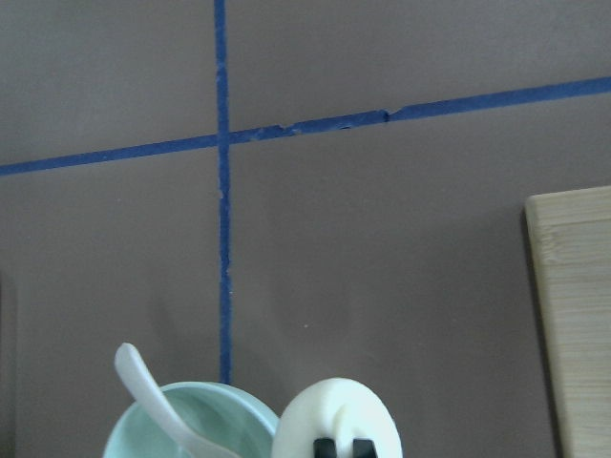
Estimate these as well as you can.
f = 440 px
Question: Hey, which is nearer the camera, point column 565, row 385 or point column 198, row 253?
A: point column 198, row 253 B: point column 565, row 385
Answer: B: point column 565, row 385

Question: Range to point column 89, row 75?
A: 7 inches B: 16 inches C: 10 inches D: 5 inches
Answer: B: 16 inches

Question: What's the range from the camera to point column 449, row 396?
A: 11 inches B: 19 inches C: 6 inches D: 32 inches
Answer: A: 11 inches

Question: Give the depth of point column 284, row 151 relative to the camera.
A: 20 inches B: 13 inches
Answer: B: 13 inches

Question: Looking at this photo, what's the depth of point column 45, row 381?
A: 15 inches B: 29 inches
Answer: A: 15 inches

